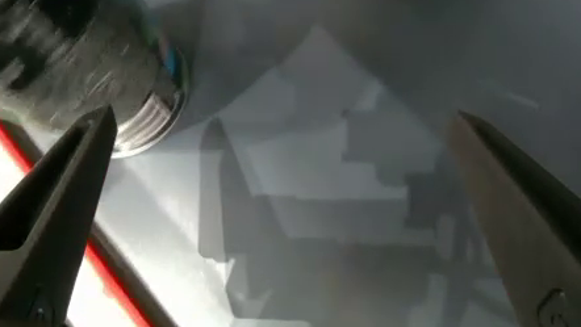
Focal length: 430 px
the spot at (371, 223) distance from lens ... 0.207 metres
viewer distance to the spot at (107, 214) ... 0.202 metres
the spot at (167, 214) camera depth ... 0.203 metres
depth at the spot at (23, 7) ... 0.091 metres
